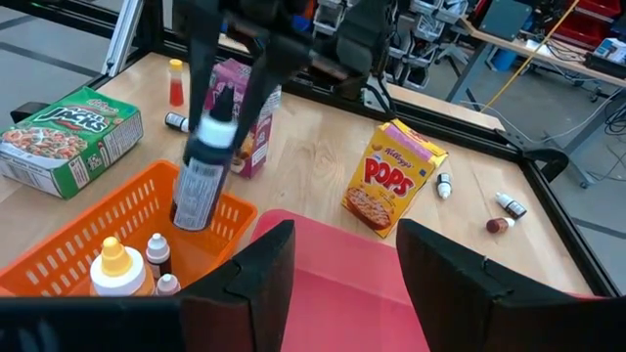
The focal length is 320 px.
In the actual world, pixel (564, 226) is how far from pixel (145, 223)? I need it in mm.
Roughly 579 mm in a straight line.

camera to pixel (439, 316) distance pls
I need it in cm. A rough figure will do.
Maybe 8 cm.

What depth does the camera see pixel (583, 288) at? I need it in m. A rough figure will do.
Pixel (583, 288) sits about 0.41 m away.

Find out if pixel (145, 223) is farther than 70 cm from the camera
nope

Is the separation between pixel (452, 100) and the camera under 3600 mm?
yep

